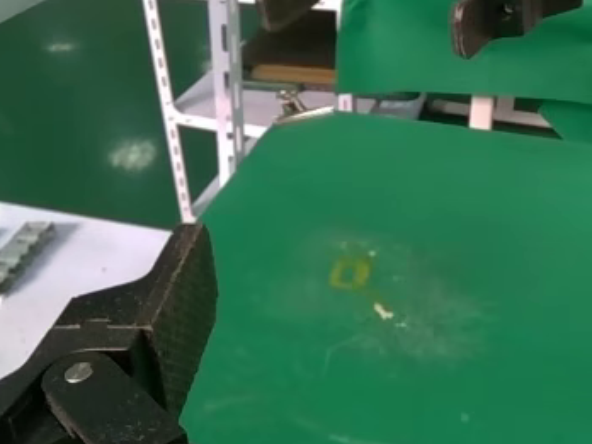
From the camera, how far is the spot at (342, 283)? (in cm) Close to 61.6 cm.
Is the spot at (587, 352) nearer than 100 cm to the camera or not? yes
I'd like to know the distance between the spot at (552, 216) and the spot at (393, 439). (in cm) About 30.5 cm, straight-line.
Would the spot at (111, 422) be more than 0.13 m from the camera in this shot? no
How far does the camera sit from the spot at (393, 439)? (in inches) I'd say 19.1 in.
